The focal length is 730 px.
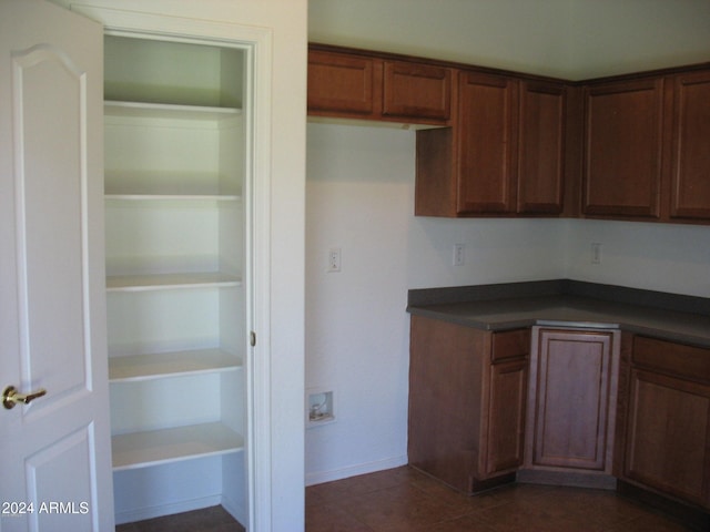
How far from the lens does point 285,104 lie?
2.63m

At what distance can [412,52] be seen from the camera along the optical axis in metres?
3.55

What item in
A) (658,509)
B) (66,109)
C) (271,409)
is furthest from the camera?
(658,509)

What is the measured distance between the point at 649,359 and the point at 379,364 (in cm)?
126

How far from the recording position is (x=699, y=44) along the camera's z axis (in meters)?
3.53

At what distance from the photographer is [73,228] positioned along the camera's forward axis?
7.18ft

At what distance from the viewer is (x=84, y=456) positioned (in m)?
2.30

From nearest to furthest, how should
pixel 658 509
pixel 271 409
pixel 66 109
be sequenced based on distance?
pixel 66 109 < pixel 271 409 < pixel 658 509

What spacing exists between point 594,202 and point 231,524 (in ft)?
7.66

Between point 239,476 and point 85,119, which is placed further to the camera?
point 239,476

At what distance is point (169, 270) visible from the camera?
120 inches

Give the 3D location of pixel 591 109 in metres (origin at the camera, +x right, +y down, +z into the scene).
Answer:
(1.20, -0.79, 3.70)

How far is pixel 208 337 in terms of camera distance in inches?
124

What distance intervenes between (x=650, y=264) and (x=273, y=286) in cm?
213

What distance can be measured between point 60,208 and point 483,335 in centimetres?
189

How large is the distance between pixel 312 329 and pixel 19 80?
1.84 m

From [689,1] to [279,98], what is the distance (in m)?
2.22

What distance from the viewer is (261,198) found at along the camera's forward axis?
2631 millimetres

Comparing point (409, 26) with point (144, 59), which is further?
point (409, 26)

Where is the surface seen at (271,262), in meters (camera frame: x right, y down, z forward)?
(-0.31, -0.01, 2.67)

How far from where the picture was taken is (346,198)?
347cm

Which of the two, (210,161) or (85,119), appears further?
(210,161)

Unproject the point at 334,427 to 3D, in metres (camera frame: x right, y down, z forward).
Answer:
(-0.10, 0.79, 3.56)
